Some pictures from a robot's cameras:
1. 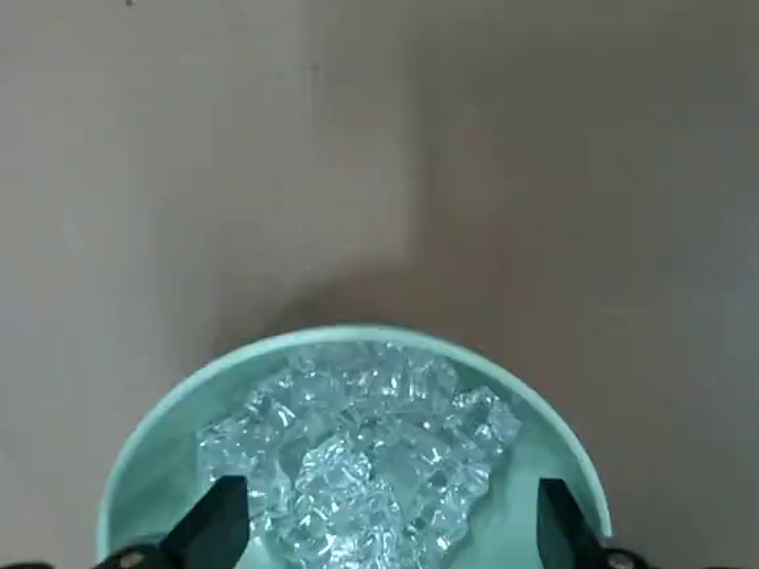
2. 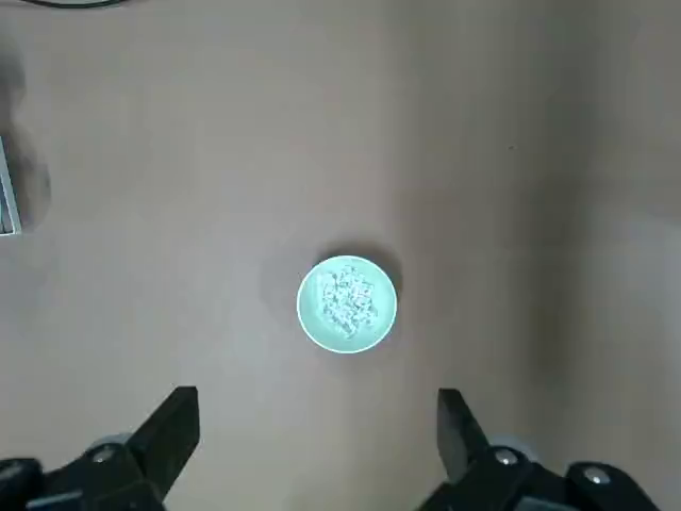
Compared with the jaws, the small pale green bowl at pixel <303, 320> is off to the left.
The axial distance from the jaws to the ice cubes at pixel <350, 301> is 17.2in.
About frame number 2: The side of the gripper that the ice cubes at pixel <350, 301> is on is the right.
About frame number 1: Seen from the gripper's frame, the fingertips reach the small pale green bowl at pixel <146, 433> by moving 2.3in to the left, 1.1in up and 1.2in back.
